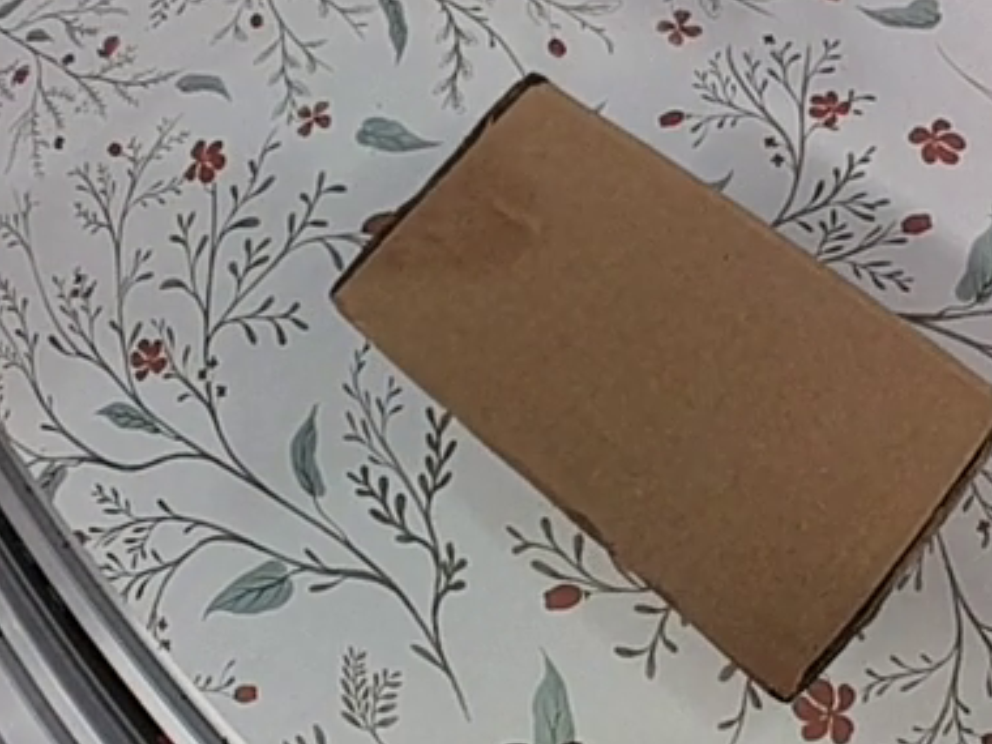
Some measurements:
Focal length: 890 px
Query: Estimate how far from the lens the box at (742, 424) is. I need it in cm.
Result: 13.9 cm.
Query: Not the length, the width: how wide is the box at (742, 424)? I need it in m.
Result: 0.058 m.
